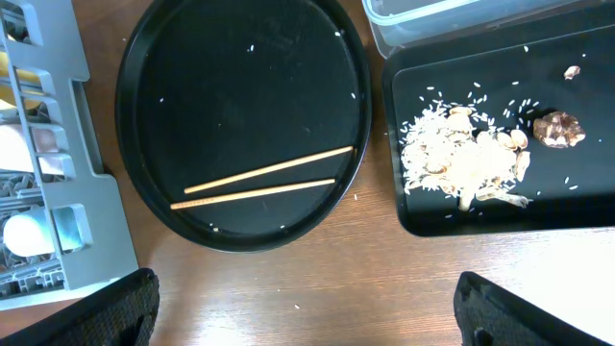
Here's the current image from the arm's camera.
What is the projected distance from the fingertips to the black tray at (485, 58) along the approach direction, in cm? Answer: About 26.6 centimeters.
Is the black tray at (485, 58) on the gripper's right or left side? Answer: Right.
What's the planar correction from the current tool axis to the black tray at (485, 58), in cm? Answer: 18.3 centimeters right, 4.6 centimeters up.
